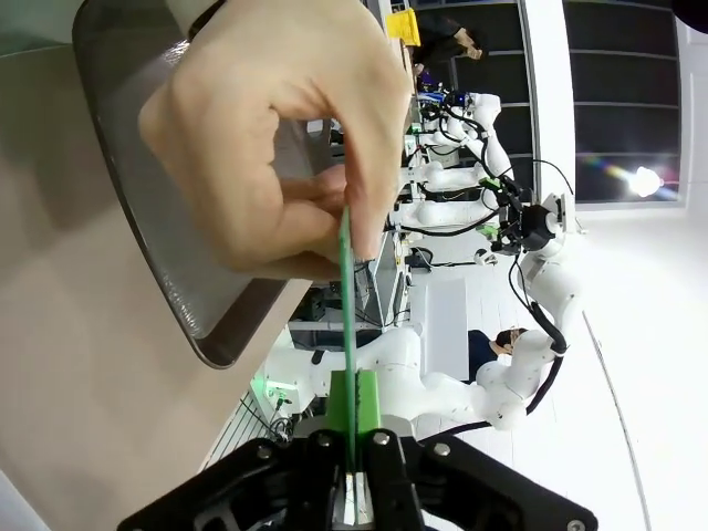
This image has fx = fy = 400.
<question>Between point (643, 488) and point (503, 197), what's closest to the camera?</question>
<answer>Point (503, 197).</answer>
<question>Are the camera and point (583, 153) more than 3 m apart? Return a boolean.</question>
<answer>True</answer>
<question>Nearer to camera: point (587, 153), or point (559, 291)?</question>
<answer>Point (559, 291).</answer>
